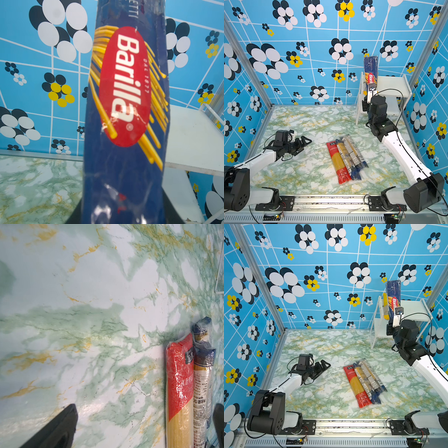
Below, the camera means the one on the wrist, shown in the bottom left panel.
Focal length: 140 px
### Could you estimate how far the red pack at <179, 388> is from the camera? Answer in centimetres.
21.7 cm.

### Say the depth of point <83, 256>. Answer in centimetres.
13.7 cm.

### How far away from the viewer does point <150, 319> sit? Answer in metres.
0.199 m.

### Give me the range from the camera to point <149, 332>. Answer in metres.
0.201 m.

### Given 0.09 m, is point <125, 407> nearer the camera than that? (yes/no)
No.

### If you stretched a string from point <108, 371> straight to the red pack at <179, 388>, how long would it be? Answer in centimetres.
13.1 cm.

